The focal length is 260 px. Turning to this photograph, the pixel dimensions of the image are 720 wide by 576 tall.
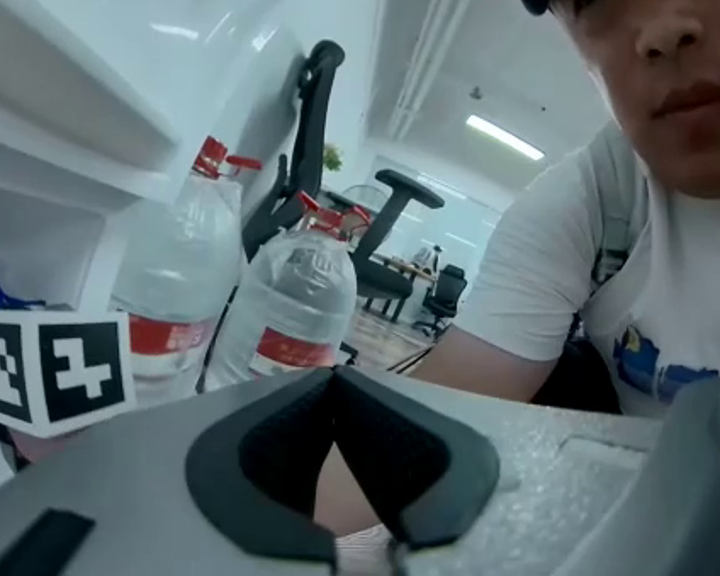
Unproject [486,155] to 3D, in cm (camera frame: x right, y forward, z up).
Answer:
(218.3, 372.1, 212.7)

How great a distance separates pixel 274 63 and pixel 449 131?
3.829 metres

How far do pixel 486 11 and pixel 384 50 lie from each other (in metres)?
1.295

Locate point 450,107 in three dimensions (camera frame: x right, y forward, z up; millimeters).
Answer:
(1426, 3132, 2607)

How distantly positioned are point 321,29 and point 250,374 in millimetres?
1284

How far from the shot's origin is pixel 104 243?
166 mm

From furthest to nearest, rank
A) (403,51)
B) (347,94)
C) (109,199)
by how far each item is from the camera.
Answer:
(403,51) > (347,94) > (109,199)

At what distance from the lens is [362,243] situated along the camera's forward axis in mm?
738

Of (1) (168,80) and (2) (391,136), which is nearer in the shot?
(1) (168,80)

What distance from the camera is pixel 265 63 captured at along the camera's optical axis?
56.0 centimetres

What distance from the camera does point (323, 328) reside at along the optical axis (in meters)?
0.520

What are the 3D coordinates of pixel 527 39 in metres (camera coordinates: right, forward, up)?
(2.025, 1.800, 2.664)

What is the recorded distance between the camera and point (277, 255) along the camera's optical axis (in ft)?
1.540

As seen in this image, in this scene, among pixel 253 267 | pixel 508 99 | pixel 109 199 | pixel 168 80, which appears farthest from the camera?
pixel 508 99

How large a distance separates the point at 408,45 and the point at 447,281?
3.315 m

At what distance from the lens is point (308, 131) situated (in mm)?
670

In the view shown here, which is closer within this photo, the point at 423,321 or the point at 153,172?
the point at 153,172

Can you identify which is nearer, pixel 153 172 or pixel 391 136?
pixel 153 172

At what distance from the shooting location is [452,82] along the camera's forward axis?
271.3cm

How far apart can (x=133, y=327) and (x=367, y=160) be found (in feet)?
13.761

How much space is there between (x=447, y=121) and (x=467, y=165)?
969 mm

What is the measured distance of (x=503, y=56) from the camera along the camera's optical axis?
214.7 centimetres

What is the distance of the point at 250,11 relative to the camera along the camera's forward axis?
0.145m
